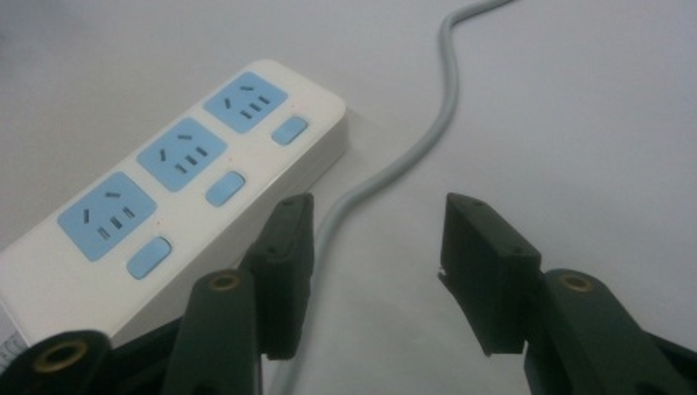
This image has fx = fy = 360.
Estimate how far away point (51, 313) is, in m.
0.137
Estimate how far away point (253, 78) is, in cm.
19.5
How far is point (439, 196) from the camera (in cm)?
18.3
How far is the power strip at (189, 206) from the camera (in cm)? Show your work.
True span ≈ 16.3 cm
Edges: (23, 334), (335, 96)
Span in pixels = √((335 - 23)² + (334 - 96)²) = 392 px
Depth = focal length · true span / span in pixels = 360 · 16.3 / 392 = 15.0 cm
